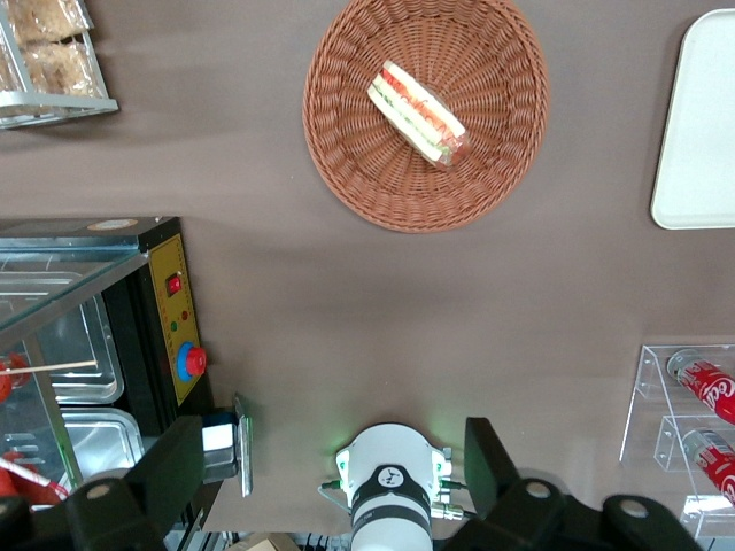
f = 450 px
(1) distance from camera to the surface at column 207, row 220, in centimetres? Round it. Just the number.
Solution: 65
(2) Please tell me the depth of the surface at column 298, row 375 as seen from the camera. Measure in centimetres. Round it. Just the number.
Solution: 73
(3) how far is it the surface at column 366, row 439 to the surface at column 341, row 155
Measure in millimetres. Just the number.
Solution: 451
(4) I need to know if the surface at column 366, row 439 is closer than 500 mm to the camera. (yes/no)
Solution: no
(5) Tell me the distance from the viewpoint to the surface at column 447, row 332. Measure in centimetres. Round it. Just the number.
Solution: 69
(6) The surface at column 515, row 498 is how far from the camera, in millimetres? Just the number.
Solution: 102
